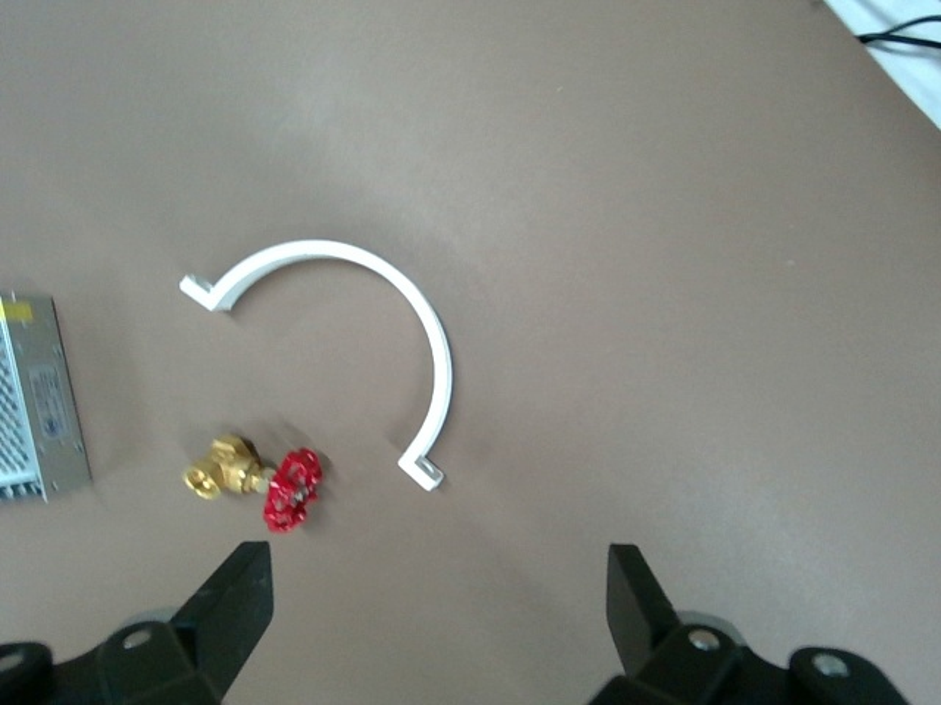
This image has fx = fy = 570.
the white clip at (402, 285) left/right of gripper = left
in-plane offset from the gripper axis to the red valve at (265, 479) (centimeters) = 11.8 to the left / 2.7 down
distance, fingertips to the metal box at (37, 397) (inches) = 12.8
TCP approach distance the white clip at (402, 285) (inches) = 7.4
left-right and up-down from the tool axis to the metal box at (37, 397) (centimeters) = 26.3 to the left / 2.2 up
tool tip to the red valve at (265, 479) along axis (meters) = 0.180
